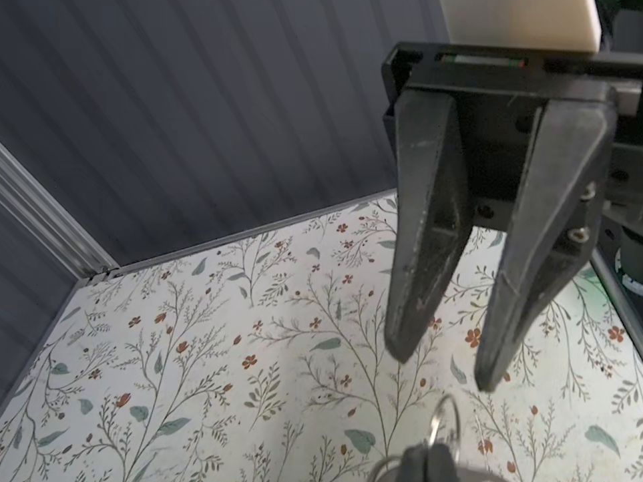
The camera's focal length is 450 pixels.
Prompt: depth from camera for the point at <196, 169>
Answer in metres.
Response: 0.730 metres

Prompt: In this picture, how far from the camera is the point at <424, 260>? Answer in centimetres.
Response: 14.1 centimetres

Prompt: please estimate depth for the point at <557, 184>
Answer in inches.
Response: 4.6 inches

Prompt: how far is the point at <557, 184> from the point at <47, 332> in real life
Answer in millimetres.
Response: 787 millimetres

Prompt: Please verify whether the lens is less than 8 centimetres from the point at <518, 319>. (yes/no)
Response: no

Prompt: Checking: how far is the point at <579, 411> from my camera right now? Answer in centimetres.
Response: 33.7 centimetres

